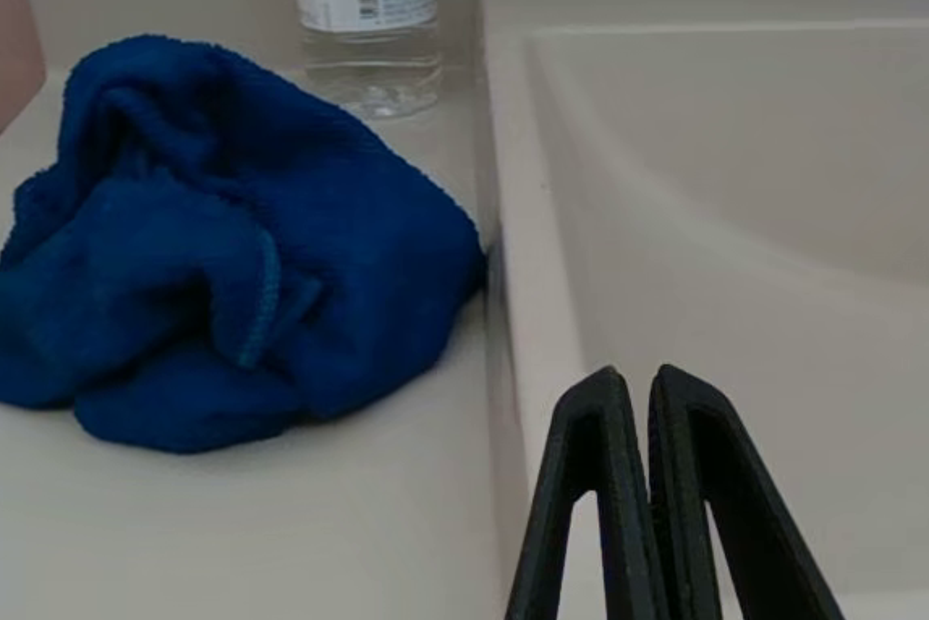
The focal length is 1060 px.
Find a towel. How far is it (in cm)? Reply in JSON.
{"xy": [220, 251], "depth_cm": 26.2}
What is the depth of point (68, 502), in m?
0.288
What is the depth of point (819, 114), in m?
0.460
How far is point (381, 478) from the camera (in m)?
0.293
